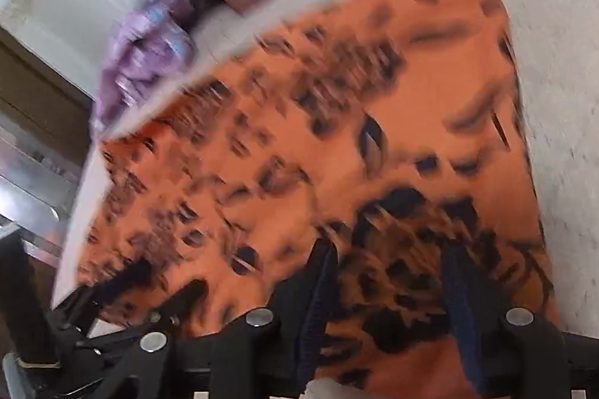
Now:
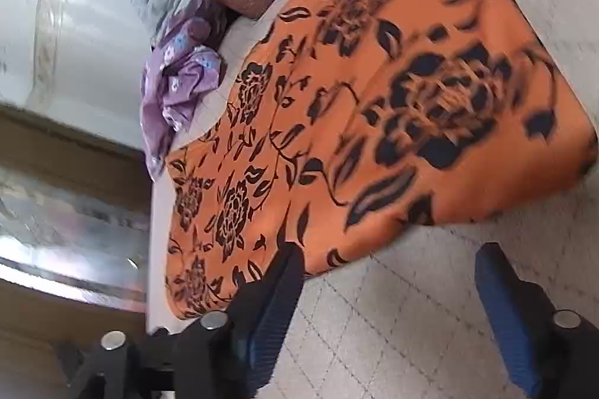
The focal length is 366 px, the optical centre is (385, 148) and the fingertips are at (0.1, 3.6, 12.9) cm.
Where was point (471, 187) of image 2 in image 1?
[414, 376]
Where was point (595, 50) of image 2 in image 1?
[595, 247]
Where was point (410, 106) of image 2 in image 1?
[370, 251]
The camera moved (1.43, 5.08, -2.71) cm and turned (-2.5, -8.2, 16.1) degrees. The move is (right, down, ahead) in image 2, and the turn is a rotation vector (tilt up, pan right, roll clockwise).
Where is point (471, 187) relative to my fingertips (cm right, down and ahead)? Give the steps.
Match in image 1: (414, 376)
Lens distortion: too large to triangulate
Depth by eye ≈ 12.5 cm
Right of the camera = (x - centre x) · depth / focal length = (471 - 385) · 12.5 / 366 = 2.9 cm
Down from the camera = (y - centre y) · depth / focal length = (187 - 148) · 12.5 / 366 = 1.3 cm
Offset = (right, down, depth) - fingertips = (2.9, 1.3, 12.5) - (0.1, 3.6, 12.9) = (2.8, -2.3, -0.4) cm
Is that point where the fingertips would close? no
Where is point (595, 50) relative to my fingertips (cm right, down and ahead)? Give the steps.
Match in image 1: (595, 247)
Lens distortion: too large to triangulate
Depth by eye ≈ 14.0 cm
Right of the camera ≈ 9.4 cm
Down from the camera ≈ -4.4 cm
Offset = (right, down, depth) - fingertips = (9.4, -4.4, 14.0) - (0.1, 3.6, 12.9) = (9.3, -8.0, 1.1) cm
Is that point where the fingertips would close? no
